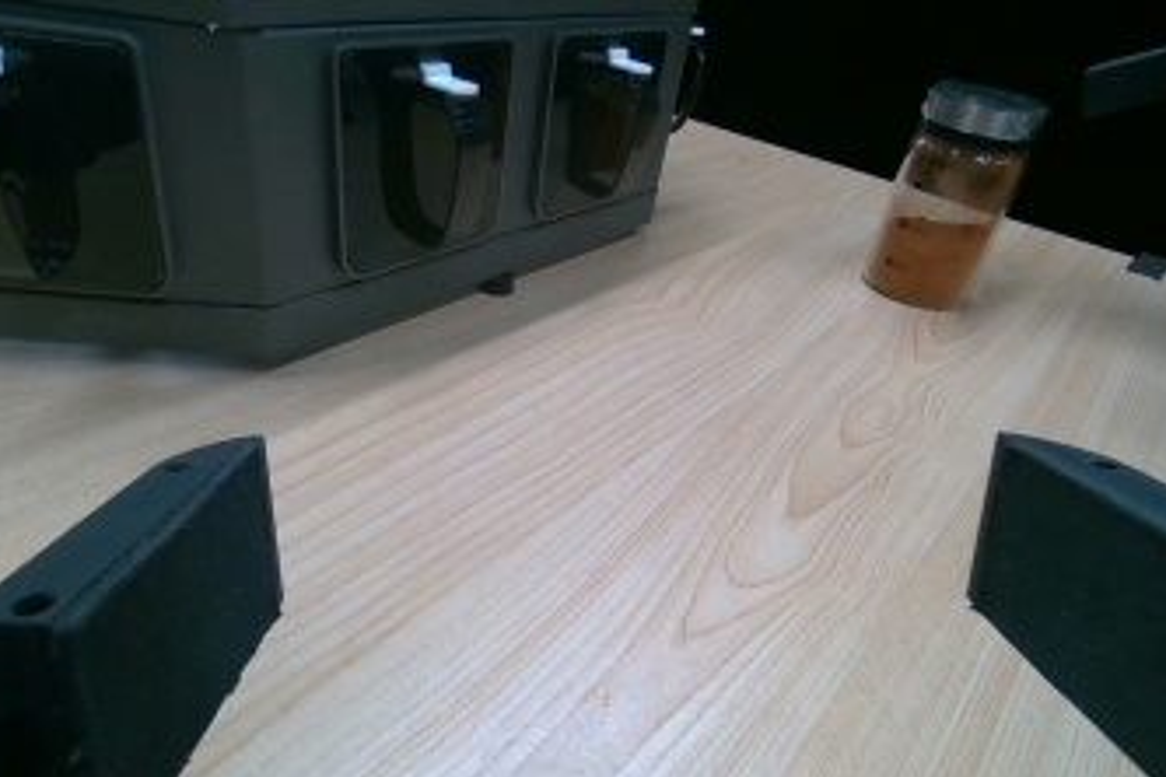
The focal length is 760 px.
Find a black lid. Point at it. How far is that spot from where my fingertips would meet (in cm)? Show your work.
Where the fingertips would meet: pixel (607, 471), depth ≈ 11.4 cm
Black lid: pixel (985, 113), depth ≈ 40.1 cm
Ahead = object depth - fingertip depth = 40.1 - 11.4 = 28.7 cm
Right of the fingertips ≈ 22.5 cm
Down from the fingertips ≈ -17.1 cm
Distance = √(ahead² + right² + down²) = √(28.7² + 22.5² + (-17.1)²) = 40.3 cm
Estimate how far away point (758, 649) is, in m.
0.235
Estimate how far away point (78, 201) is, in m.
0.272
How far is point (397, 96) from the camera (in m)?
0.301
